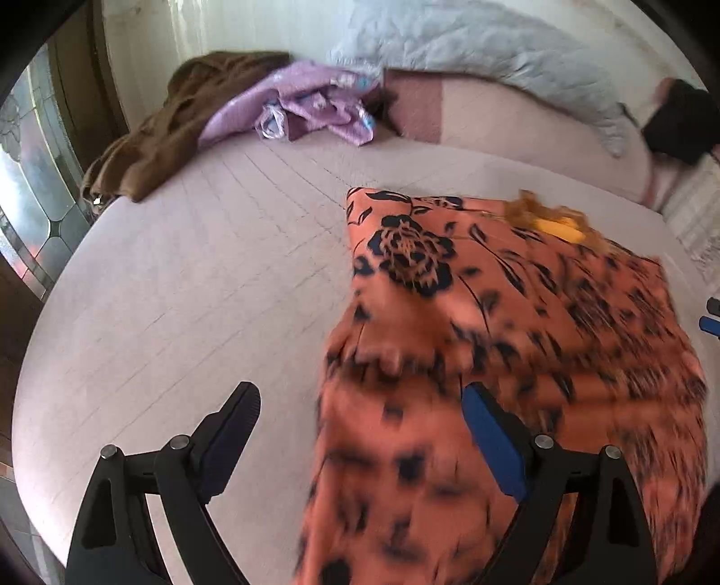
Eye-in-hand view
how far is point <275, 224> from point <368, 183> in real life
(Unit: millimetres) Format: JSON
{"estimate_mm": 116}

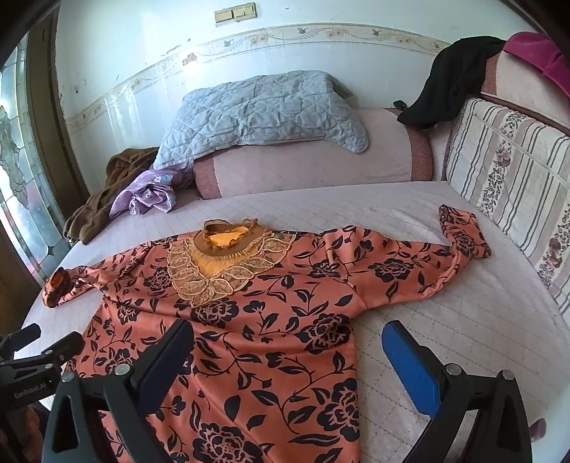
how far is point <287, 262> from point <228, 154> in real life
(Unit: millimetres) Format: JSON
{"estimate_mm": 431}

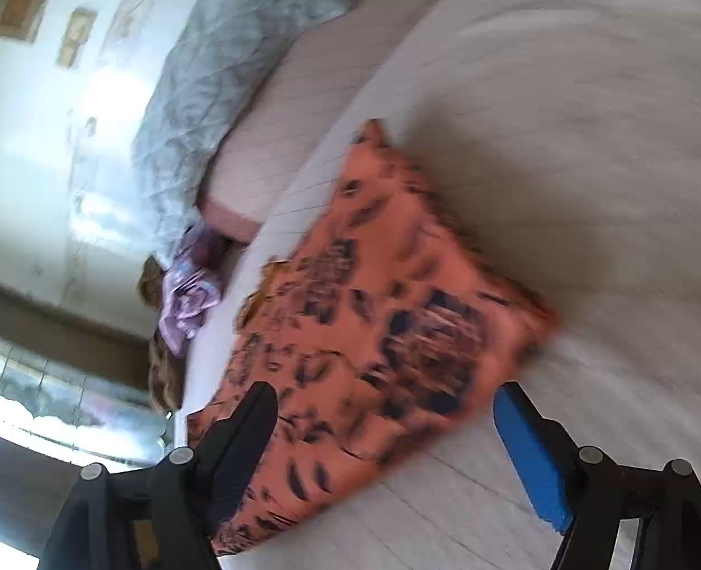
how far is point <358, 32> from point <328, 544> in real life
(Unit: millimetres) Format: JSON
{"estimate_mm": 589}

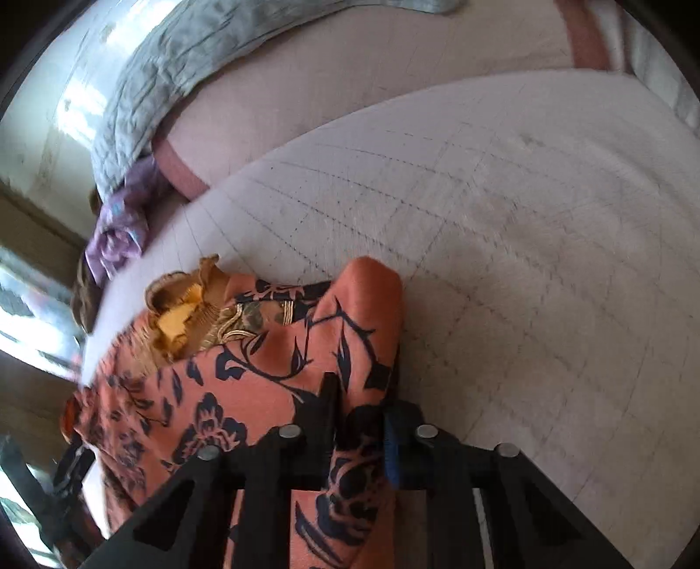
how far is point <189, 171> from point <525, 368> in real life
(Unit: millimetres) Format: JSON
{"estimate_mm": 510}

